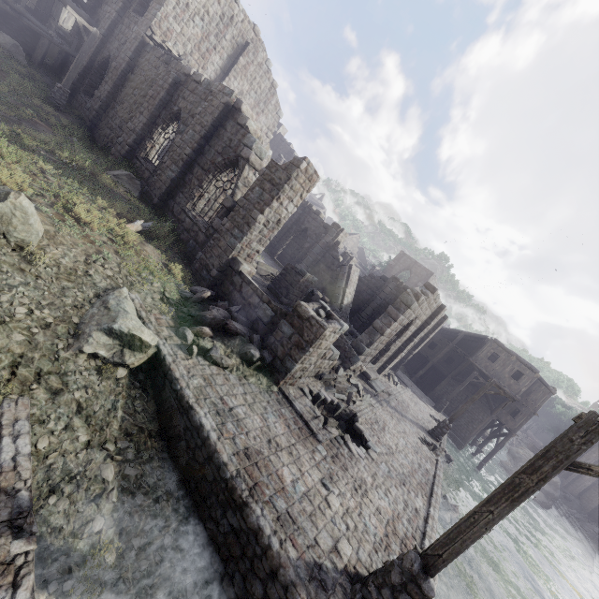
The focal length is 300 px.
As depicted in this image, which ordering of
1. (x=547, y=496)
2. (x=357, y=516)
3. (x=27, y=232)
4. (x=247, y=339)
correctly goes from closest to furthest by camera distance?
(x=27, y=232), (x=357, y=516), (x=247, y=339), (x=547, y=496)

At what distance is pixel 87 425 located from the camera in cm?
503

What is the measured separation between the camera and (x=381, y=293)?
2741 centimetres

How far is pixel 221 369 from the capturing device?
789cm

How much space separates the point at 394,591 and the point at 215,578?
9.58ft

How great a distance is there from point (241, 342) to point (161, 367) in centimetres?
278

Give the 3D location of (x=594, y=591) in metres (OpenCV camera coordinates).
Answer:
(22.75, 22.54, 23.08)

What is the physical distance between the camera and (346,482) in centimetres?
769

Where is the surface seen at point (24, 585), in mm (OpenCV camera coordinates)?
(-2816, 2931, 3070)

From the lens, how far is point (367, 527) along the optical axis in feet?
22.3

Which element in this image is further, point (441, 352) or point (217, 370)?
point (441, 352)

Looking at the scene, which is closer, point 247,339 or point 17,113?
point 247,339

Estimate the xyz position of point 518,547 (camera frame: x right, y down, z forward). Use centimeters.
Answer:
(1424, 1607, 1944)

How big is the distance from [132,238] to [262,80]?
67.9 feet

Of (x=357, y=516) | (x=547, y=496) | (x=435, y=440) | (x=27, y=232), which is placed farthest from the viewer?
(x=547, y=496)

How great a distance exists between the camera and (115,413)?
5.52 meters

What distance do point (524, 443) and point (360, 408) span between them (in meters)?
74.5

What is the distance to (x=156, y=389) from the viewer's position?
640 cm

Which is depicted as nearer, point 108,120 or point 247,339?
point 247,339

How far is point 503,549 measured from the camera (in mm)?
16984

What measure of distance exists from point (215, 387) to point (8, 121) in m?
14.4

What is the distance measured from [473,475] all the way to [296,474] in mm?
25755

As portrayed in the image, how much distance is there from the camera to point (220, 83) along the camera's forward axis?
13070 millimetres
